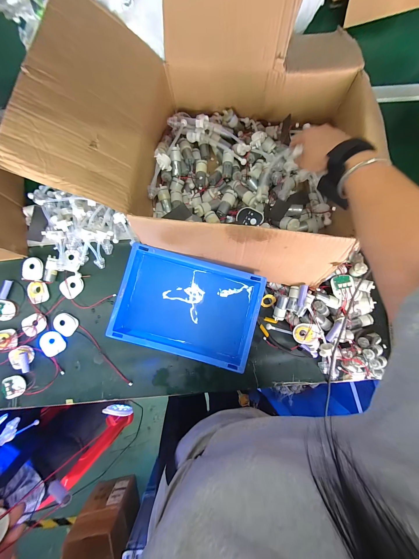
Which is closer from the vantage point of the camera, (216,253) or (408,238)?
(408,238)

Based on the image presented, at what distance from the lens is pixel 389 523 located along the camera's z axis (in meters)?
0.11

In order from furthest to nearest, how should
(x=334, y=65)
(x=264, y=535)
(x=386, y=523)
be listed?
(x=334, y=65)
(x=264, y=535)
(x=386, y=523)

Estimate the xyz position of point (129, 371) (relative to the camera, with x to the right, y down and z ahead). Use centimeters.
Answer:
(-20.7, 23.9, 52.8)

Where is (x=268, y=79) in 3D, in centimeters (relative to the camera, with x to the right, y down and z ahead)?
(13.0, -43.9, 44.7)

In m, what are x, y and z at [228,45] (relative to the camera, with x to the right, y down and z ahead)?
(0.041, -0.501, 0.437)

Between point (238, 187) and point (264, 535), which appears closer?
point (264, 535)

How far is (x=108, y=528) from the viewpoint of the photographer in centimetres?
106.8

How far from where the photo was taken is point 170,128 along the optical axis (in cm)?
51.1

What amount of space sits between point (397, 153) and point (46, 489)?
1.80 metres

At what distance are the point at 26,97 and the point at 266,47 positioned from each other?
1.495ft

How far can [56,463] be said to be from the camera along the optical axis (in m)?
0.71

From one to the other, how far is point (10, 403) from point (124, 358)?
0.31m

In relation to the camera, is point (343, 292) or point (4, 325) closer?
point (343, 292)

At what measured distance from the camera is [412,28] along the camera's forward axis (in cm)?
87.1

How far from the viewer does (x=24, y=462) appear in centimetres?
64.8

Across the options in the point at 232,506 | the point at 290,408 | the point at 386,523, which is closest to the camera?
the point at 386,523

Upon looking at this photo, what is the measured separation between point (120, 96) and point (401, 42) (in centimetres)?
135.0

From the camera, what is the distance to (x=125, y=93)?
1.291ft

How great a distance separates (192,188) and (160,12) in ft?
1.05

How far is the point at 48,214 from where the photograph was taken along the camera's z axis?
0.51 m

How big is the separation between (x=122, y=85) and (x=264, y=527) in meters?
0.65

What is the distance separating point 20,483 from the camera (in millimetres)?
619
